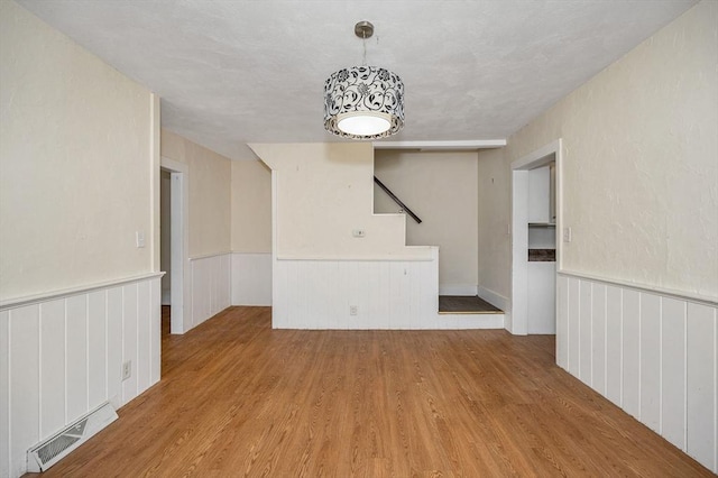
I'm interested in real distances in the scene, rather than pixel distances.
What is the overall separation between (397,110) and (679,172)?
1626 mm

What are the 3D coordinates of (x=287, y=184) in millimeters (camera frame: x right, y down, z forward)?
(-914, -698, 4094)

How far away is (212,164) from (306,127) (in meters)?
1.96

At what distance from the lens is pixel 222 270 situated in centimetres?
491

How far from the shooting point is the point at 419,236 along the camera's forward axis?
17.0ft

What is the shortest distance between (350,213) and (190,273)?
2.17 metres

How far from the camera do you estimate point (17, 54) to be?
1.60 meters

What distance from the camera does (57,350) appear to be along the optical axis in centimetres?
180

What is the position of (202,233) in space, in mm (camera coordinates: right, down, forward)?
(-2148, -69, 4379)

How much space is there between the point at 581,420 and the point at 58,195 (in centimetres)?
346

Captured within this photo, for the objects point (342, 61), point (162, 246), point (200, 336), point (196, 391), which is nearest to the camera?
point (342, 61)

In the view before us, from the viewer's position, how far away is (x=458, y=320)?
4055 millimetres

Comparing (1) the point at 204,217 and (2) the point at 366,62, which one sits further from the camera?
(1) the point at 204,217

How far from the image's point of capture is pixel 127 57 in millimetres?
2084

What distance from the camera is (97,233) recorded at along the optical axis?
2.09 meters

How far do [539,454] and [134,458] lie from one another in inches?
86.2

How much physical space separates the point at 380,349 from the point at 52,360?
2.54 meters

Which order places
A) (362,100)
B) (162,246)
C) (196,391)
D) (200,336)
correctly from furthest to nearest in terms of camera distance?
(162,246) → (200,336) → (196,391) → (362,100)

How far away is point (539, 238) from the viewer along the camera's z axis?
14.1 ft

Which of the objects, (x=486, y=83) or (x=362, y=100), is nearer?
(x=362, y=100)

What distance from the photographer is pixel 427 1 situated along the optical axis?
1560 mm

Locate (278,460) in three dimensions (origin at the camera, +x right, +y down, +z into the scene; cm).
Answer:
(-42, 117, 168)
